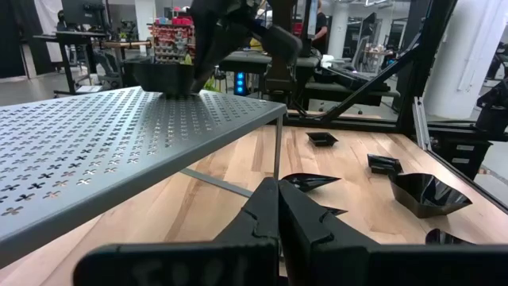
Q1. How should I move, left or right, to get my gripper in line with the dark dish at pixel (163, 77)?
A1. left

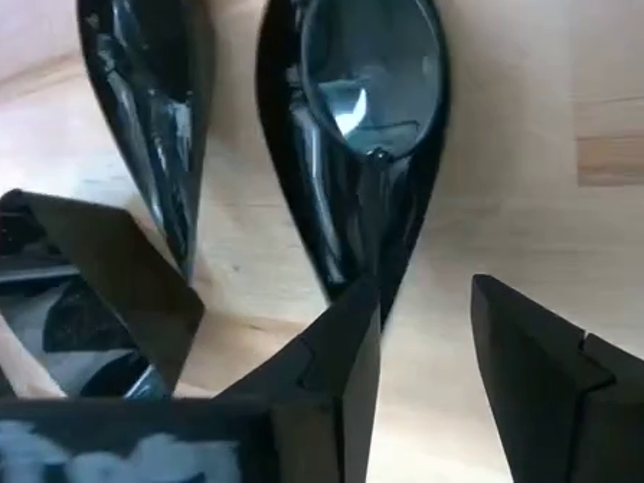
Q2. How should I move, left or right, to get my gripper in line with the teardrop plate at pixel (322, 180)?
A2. left

